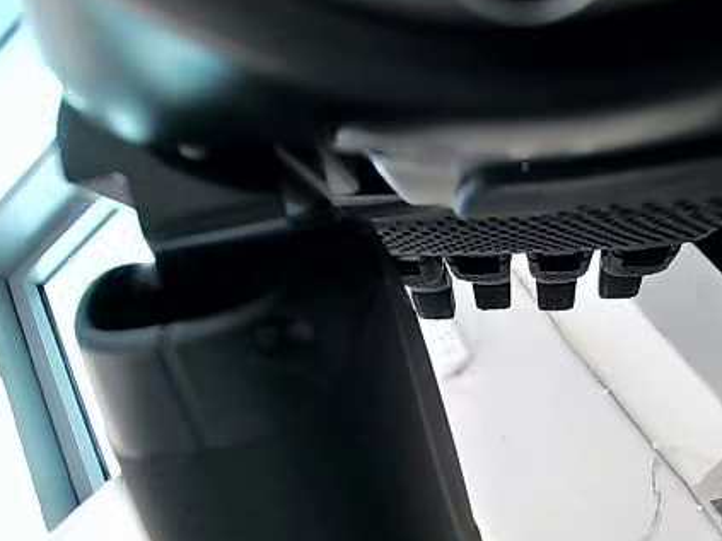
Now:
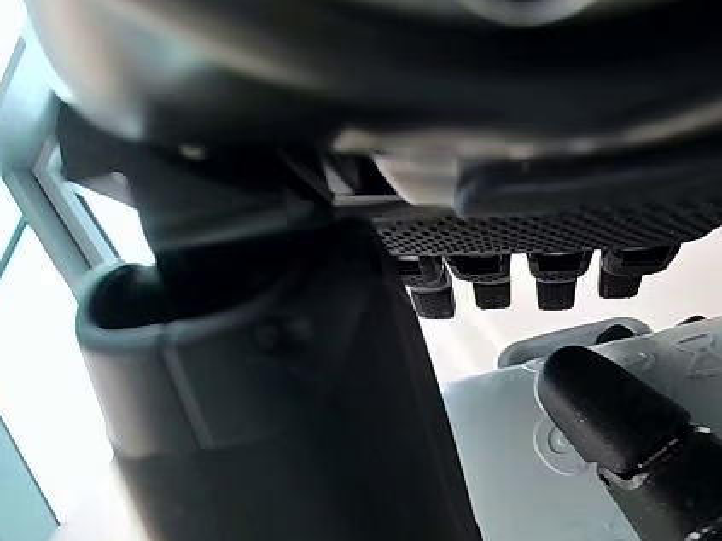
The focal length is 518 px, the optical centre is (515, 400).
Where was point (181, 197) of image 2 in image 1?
on the gripper
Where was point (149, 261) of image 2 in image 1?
on the gripper
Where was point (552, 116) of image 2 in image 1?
on the gripper
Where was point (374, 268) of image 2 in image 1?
on the gripper
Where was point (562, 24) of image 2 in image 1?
on the gripper
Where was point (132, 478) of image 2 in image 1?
on the gripper
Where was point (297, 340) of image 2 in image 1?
on the gripper
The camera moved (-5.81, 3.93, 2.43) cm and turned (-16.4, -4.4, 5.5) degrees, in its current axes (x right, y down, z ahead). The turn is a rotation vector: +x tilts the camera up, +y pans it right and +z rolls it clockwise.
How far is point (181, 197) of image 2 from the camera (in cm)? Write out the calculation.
Match in image 1: it moves with the camera, so can't triangulate
Depth by eye ≈ 4.9 cm
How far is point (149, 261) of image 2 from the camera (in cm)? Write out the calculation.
Match in image 1: it moves with the camera, so can't triangulate
Depth by eye ≈ 5.3 cm
